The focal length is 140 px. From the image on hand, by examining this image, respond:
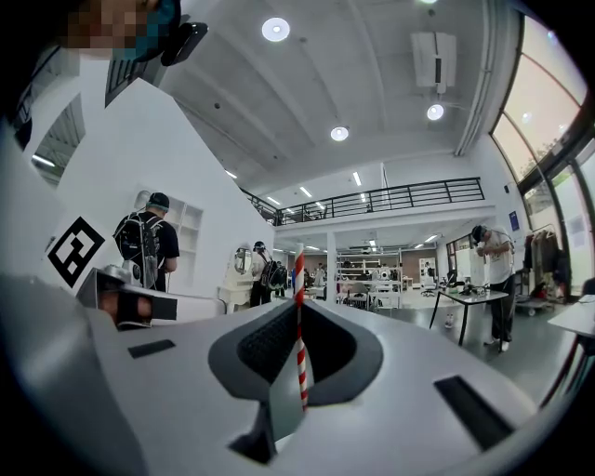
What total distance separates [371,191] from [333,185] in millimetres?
3194

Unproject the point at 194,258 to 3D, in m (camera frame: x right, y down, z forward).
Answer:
(-1.495, 0.362, 1.720)

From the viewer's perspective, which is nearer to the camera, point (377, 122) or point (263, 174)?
point (377, 122)

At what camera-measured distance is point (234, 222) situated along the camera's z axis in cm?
246.0

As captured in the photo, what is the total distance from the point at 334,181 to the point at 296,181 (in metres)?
2.02

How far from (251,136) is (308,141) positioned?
2.36m

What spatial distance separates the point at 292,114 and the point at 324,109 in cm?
114.0

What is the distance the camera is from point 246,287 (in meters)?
2.22

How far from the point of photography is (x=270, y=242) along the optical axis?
3.38m

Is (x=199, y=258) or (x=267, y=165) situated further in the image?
(x=267, y=165)

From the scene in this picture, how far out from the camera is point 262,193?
7296 mm

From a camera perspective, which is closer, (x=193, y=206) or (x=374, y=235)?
(x=193, y=206)

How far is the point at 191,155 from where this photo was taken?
5.610ft

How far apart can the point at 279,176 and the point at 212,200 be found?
518.7cm

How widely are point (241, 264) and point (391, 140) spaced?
6.03m

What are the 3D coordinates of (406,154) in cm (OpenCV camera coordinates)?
(362.2, -266.9, 370.4)

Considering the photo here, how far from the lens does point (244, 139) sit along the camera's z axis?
16.760 feet

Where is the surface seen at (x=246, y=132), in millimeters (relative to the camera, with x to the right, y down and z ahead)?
(-2128, -4084, 4762)

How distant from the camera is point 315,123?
431.3cm

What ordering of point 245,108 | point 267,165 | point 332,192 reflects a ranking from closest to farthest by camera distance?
point 245,108 < point 267,165 < point 332,192

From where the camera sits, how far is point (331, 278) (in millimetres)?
4159

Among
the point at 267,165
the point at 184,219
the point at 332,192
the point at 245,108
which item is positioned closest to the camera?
the point at 184,219

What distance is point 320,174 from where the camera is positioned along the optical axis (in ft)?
17.95
